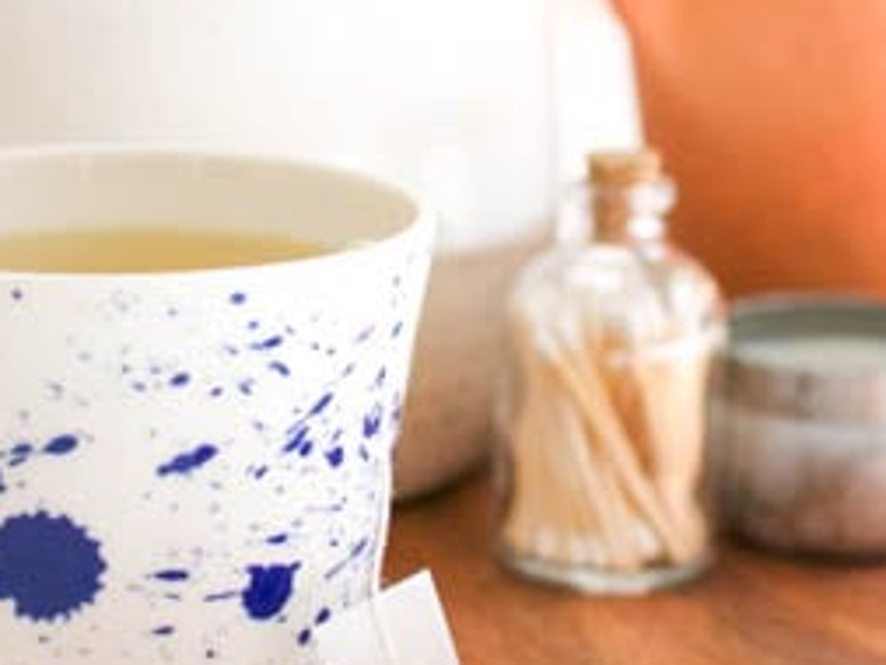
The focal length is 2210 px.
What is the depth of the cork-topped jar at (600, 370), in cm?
51.6
